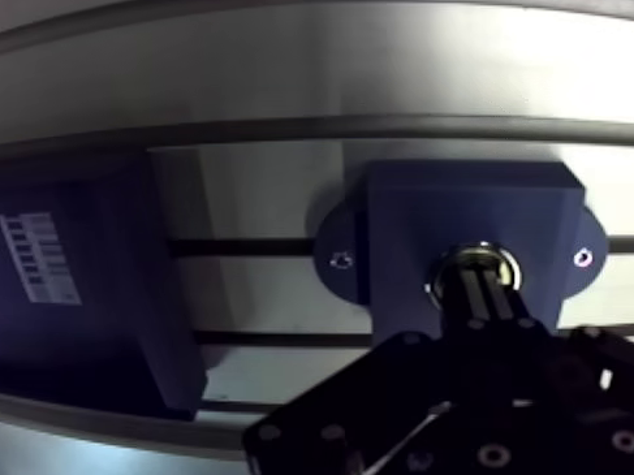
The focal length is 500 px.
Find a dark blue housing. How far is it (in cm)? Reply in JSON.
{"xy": [400, 212], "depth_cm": 16.6}
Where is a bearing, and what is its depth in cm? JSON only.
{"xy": [504, 262], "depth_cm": 17.2}
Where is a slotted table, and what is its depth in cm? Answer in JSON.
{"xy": [361, 83], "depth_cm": 16.8}
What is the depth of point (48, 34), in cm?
15.5
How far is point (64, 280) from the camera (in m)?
0.20
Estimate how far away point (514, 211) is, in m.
0.17
